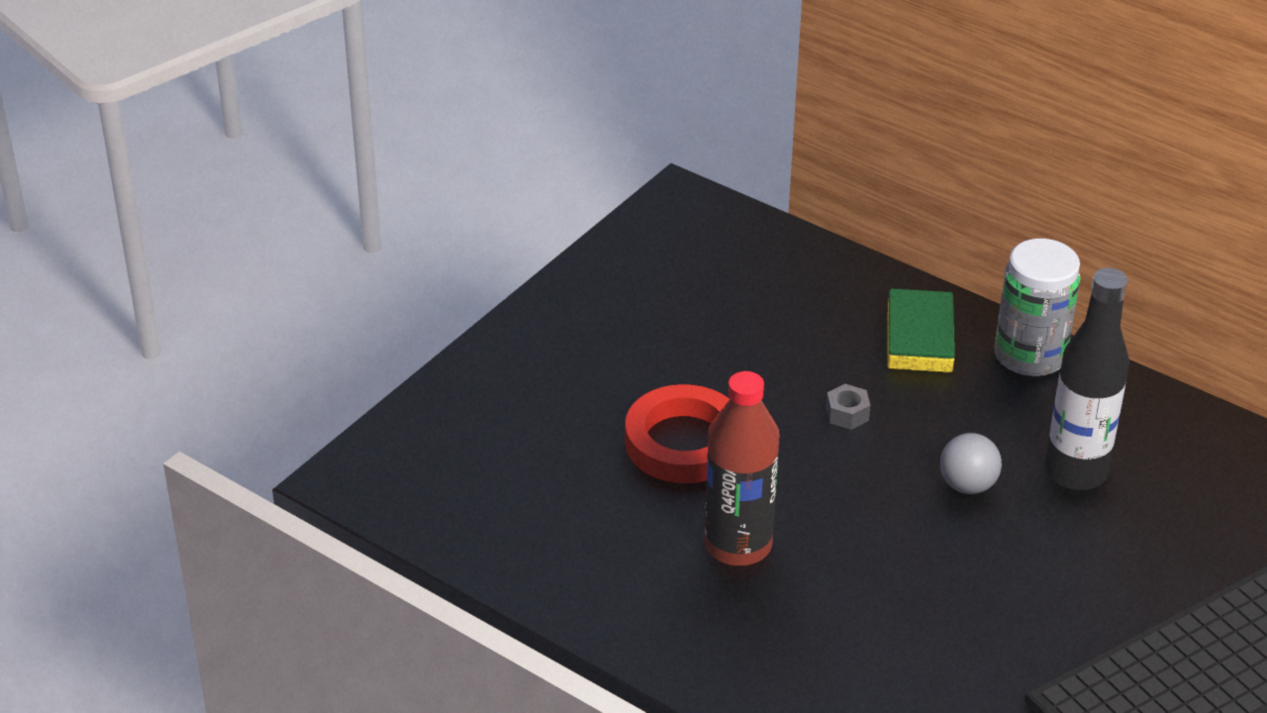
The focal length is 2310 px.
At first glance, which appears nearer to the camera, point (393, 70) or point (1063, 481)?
point (1063, 481)

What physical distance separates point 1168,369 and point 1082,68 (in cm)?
38.6

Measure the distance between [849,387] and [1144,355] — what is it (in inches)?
22.57

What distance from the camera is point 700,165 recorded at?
3.605 meters

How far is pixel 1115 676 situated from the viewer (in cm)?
197.2

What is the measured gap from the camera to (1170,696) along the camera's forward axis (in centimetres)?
195.6

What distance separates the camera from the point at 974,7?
2.553 metres

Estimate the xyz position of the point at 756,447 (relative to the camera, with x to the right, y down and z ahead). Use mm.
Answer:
(107, 79, 2005)

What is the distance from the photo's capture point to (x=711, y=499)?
2.061 metres

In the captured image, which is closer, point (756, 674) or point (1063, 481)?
point (756, 674)

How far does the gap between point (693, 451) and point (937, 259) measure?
0.722 m

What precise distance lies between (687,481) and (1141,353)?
747 mm

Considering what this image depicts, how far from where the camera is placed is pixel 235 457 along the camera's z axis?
309.5 centimetres

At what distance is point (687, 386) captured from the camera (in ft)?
7.356

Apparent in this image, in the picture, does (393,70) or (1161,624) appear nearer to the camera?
(1161,624)

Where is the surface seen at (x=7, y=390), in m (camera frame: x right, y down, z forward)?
(-0.866, 0.047, 3.193)

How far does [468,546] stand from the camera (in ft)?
6.920
